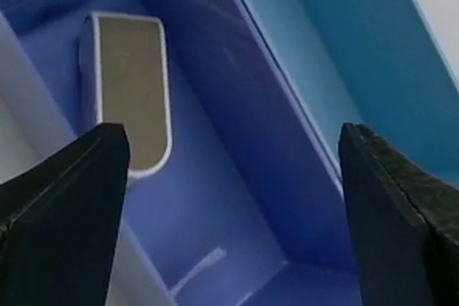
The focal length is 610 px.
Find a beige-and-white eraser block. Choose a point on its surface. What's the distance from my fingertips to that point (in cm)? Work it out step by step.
Where the fingertips would meet: pixel (231, 135), depth ≈ 14.9 cm
Beige-and-white eraser block: pixel (132, 92), depth ≈ 21.7 cm
Ahead = object depth − fingertip depth = 21.7 − 14.9 = 6.8 cm
Right of the fingertips ≈ -3.8 cm
Down from the fingertips ≈ -0.8 cm
Straight-line distance = √(ahead² + right² + down²) = √(6.8² + (-3.8)² + (-0.8)²) = 7.8 cm
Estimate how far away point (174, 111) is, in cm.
26.2
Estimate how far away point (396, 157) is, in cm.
11.5
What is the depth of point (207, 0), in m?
0.222
